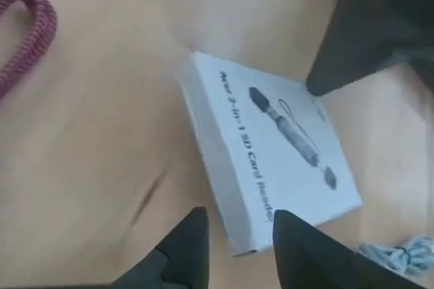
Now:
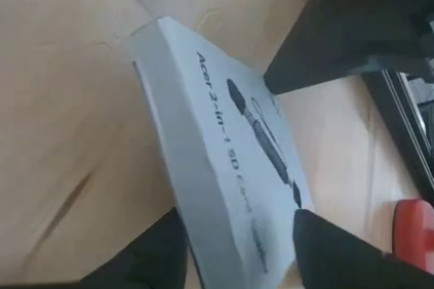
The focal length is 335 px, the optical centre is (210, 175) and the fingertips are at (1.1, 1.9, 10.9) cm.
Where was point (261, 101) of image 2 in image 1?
[293, 102]
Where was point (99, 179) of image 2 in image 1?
[168, 179]
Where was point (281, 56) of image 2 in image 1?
[318, 64]
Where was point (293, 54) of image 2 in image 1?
[328, 60]
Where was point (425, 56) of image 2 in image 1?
out of view
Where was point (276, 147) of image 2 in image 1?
[304, 136]
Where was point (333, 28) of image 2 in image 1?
[359, 29]
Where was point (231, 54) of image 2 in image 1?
[263, 70]
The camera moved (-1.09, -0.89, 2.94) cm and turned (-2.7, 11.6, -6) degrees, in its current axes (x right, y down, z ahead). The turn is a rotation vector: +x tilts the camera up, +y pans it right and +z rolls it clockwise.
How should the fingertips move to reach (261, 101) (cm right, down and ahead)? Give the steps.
Match in image 1: (293, 102)
Lens distortion: small
With the camera's turn undone = (293, 102) rotated by (2.7, -11.6, 6) degrees = (232, 93)
Parallax in x = 232 - 261 = -29 px
Pixels from centre = 232 - 210 = 22 px
Depth = (focal length * move right - pixels from centre * move ahead) / parallax = (335 * (-1.09) - 22 * 2.94) / (-29) = (-365.15 - 64.68) / (-29) = -429.83 / (-29) = 14.8 cm
Right of the camera = (x - centre x) * depth / focal length = (261 - 210) * 14.8 / 335 = 2.3 cm
Down from the camera = (y - centre y) * depth / focal length = (101 - 175) * 14.8 / 335 = -3.3 cm
From the fingertips = (right, down, depth) - fingertips = (2.3, -3.3, 14.8) - (1.1, 1.9, 10.9) = (1.2, -5.2, 3.9) cm
Between the fingers? no
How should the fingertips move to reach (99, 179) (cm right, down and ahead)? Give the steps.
Match in image 1: (168, 179)
Lens distortion: small
With the camera's turn undone = (168, 179) rotated by (2.7, -11.6, 6) degrees = (97, 155)
Parallax in y = 155 - 179 = -24 px
Pixels from centre = 155 - 175 = -20 px
Depth = (focal length * move down - pixels from centre * move ahead) / parallax = (335 * (-0.89) - (-20) * 2.94) / (-24) = (-298.15 - (-58.8)) / (-24) = -239.35 / (-24) = 10.0 cm
Right of the camera = (x - centre x) * depth / focal length = (99 - 210) * 10.0 / 335 = -3.3 cm
Down from the camera = (y - centre y) * depth / focal length = (179 - 175) * 10.0 / 335 = 0.1 cm
From the fingertips = (right, down, depth) - fingertips = (-3.3, 0.1, 10.0) - (1.1, 1.9, 10.9) = (-4.4, -1.8, -0.9) cm
Between the fingers? no
